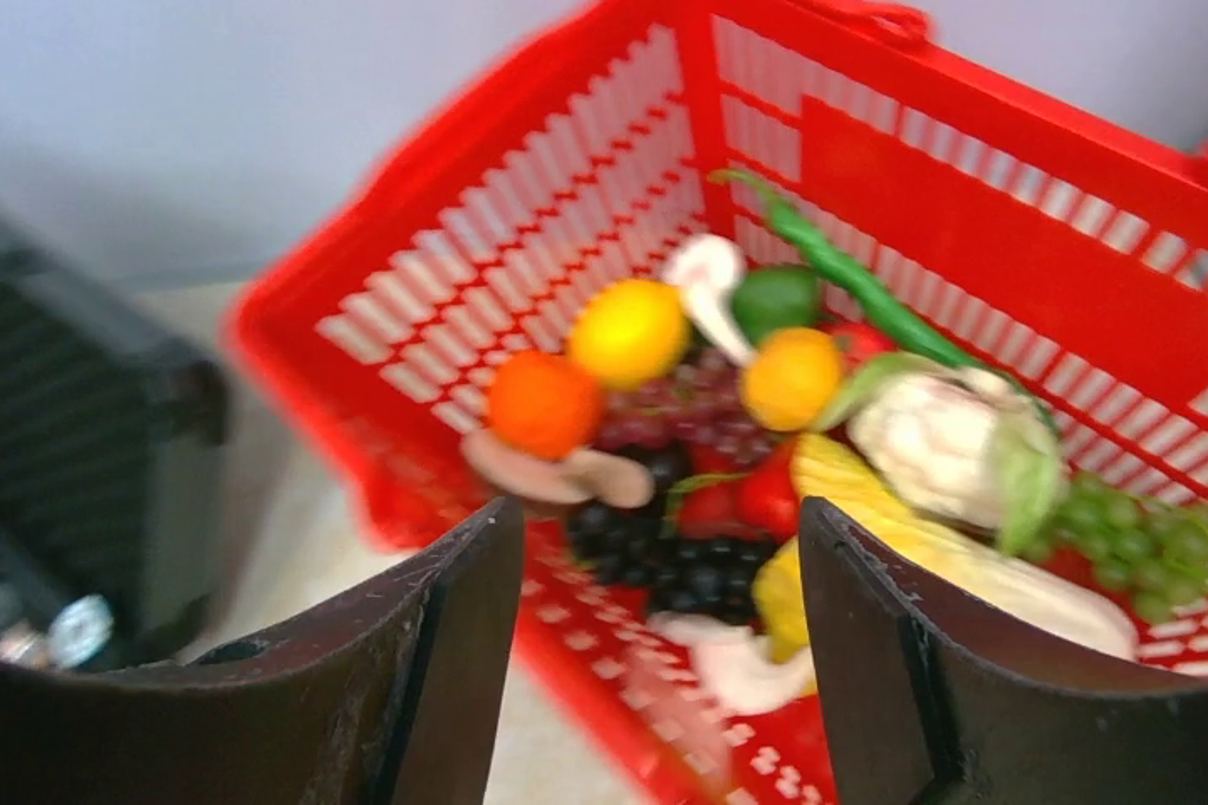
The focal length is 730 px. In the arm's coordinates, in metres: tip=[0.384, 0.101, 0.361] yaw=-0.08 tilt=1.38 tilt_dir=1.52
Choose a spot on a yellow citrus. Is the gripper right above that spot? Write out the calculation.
Yellow citrus: at (796, 369)
Where the gripper would land: (747, 690)
Gap right in the image ≈ 0.038 m
Gap up in the image ≈ 0.167 m
Image right, in the arm's axes = (cos(yaw), sin(yaw)) = (cos(-0.08), sin(-0.08)) = (0.997, -0.080)
Image up, in the arm's axes = (-sin(yaw), cos(yaw)) = (0.080, 0.997)
Move = gap right × image right + gap up × image up = 0.038 × (0.997, -0.080) + 0.167 × (0.080, 0.997) = (0.051, 0.163) m
Target = tip + move = (0.384, 0.101) + (0.051, 0.163) = (0.435, 0.264) m
Distance to move = √(0.051² + 0.163²) = 0.171 m
Lined up (within 0.02 m)? 0.171 ≥ 0.02, so no
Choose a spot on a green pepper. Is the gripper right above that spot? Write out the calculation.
Green pepper: at (775, 302)
Where the gripper would land: (747, 690)
Gap right in the image ≈ 0.031 m
Gap up in the image ≈ 0.231 m
Image right, in the arm's axes = (cos(yaw), sin(yaw)) = (cos(-0.08), sin(-0.08)) = (0.997, -0.080)
Image up, in the arm's axes = (-sin(yaw), cos(yaw)) = (0.080, 0.997)
Move = gap right × image right + gap up × image up = 0.031 × (0.997, -0.080) + 0.231 × (0.080, 0.997) = (0.049, 0.228) m
Target = tip + move = (0.384, 0.101) + (0.049, 0.228) = (0.433, 0.329) m
Distance to move = √(0.049² + 0.228²) = 0.233 m
Lined up (within 0.02 m)? 0.233 ≥ 0.02, so no
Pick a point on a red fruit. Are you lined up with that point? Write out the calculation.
Red fruit: at (864, 342)
Where the gripper would land: (747, 690)
Gap right in the image ≈ 0.083 m
Gap up in the image ≈ 0.201 m
Image right, in the arm's axes = (cos(yaw), sin(yaw)) = (cos(-0.08), sin(-0.08)) = (0.997, -0.080)
Image up, in the arm's axes = (-sin(yaw), cos(yaw)) = (0.080, 0.997)
Move = gap right × image right + gap up × image up = 0.083 × (0.997, -0.080) + 0.201 × (0.080, 0.997) = (0.099, 0.194) m
Target = tip + move = (0.384, 0.101) + (0.099, 0.194) = (0.483, 0.295) m
Distance to move = √(0.099² + 0.194²) = 0.218 m
Lined up (within 0.02 m)? 0.218 ≥ 0.02, so no
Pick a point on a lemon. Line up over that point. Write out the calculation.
Lemon: at (628, 342)
Where the gripper would land: (747, 690)
Gap right in the image ≈ -0.063 m
Gap up in the image ≈ 0.202 m
Image right, in the arm's axes = (cos(yaw), sin(yaw)) = (cos(-0.08), sin(-0.08)) = (0.997, -0.080)
Image up, in the arm's axes = (-sin(yaw), cos(yaw)) = (0.080, 0.997)
Move = gap right × image right + gap up × image up = -0.063 × (0.997, -0.080) + 0.202 × (0.080, 0.997) = (-0.047, 0.206) m
Target = tip + move = (0.384, 0.101) + (-0.047, 0.206) = (0.337, 0.307) m
Distance to move = √((-0.047)² + 0.206²) = 0.211 m
Already lined up (within 0.02 m)? 0.211 ≥ 0.02, so no
